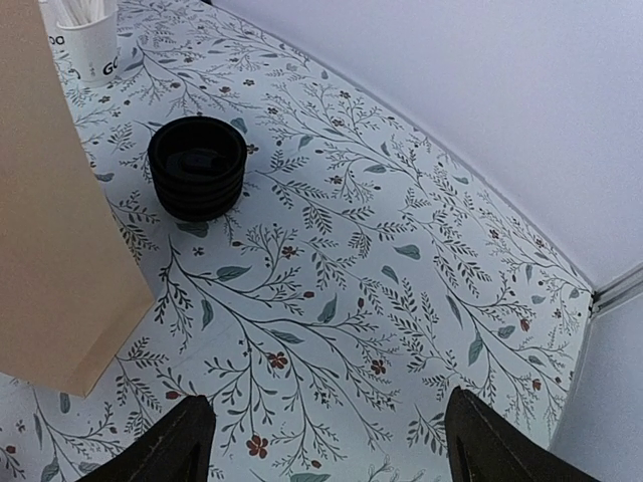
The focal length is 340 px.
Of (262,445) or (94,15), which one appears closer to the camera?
(262,445)

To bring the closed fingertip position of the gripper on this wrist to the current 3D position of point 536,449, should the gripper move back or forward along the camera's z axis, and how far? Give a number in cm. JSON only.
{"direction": "back", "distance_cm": 3.8}

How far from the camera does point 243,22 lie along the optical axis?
56.4 cm

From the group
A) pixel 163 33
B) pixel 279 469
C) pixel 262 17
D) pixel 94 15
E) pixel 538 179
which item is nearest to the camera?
pixel 279 469

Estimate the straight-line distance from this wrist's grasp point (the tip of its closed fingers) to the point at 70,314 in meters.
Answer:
0.17

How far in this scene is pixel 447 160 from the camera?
1.538 feet

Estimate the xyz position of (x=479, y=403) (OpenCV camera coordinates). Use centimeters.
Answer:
(4.3, 4.5, 8.0)

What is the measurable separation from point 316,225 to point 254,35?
0.42 m

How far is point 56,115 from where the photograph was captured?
0.322 ft

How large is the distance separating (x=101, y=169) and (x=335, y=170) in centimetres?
27.5

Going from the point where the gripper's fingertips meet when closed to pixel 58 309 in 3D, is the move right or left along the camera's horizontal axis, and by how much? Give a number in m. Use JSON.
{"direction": "left", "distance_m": 0.150}

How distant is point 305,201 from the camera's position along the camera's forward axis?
36.8 cm

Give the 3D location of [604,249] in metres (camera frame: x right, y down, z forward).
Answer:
(0.433, 0.017, 0.404)

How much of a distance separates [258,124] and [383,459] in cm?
39.7

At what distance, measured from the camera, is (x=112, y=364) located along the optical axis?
0.770 ft

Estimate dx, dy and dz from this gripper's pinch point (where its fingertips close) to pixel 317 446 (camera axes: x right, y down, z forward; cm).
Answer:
(-0.6, 11.6, 15.0)

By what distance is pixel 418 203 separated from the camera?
0.41 meters

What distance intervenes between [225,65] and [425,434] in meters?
0.55

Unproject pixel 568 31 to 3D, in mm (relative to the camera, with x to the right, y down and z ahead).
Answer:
(295, -249, 286)

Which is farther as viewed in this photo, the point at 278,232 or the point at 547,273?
the point at 547,273

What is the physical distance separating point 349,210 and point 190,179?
0.17 m

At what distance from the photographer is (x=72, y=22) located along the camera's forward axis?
0.983ft

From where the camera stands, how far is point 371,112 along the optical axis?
48.2 centimetres

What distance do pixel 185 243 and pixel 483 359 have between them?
1.062ft

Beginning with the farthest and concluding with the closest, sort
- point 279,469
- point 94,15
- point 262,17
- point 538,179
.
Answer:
point 262,17, point 538,179, point 94,15, point 279,469

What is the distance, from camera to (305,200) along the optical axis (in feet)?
1.21

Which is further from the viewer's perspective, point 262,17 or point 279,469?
point 262,17
